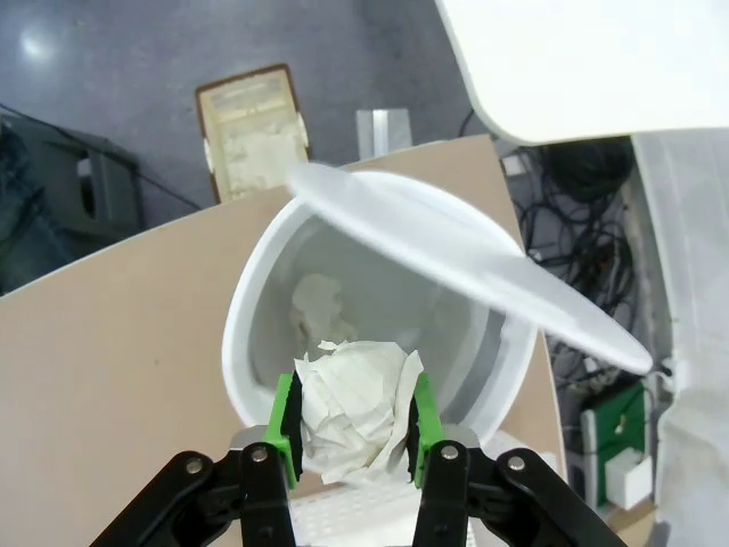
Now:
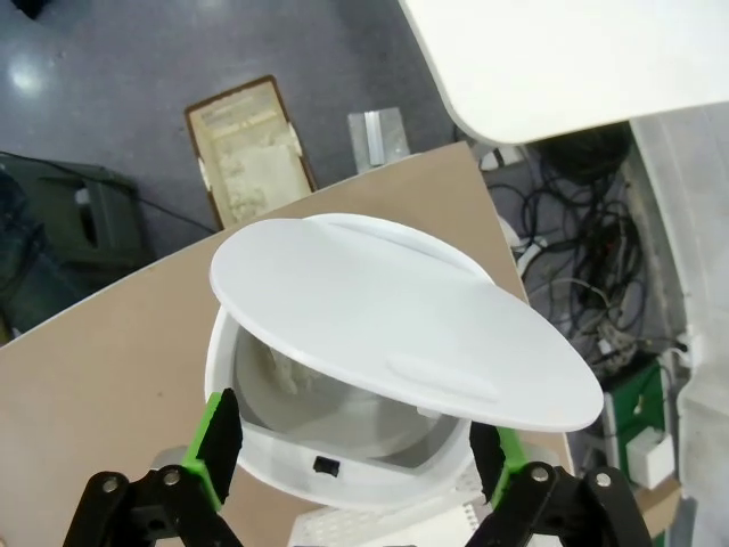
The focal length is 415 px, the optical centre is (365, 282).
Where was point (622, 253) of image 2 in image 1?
[614, 273]
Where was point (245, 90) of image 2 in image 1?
[258, 76]
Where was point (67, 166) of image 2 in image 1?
[72, 134]
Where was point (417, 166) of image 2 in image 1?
[437, 154]
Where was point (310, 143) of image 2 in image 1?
[316, 135]
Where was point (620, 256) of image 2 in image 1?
[612, 277]
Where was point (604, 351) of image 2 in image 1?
[589, 369]
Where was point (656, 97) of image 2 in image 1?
[669, 115]
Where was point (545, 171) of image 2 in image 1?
[545, 185]
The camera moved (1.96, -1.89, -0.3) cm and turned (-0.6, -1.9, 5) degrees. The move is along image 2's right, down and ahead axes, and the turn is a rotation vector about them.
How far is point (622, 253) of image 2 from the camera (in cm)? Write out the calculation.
Same point in image 1: (614, 273)
Lens distortion: too large to triangulate
Depth by eye ~ 122.5 cm
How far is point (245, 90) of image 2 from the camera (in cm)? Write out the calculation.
Same point in image 1: (258, 76)
Lens distortion: too large to triangulate
Depth by eye ~ 93.5 cm
